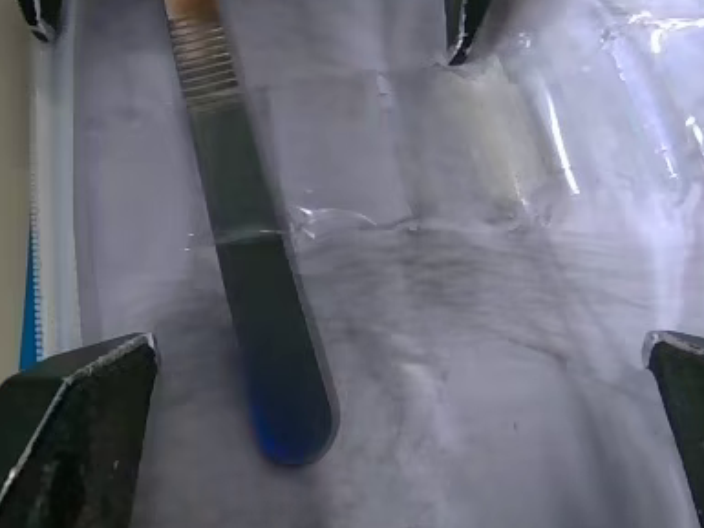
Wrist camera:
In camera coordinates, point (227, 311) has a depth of 11.0 centimeters.
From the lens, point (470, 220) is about 11.7 centimeters away.
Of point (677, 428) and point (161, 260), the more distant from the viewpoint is point (161, 260).
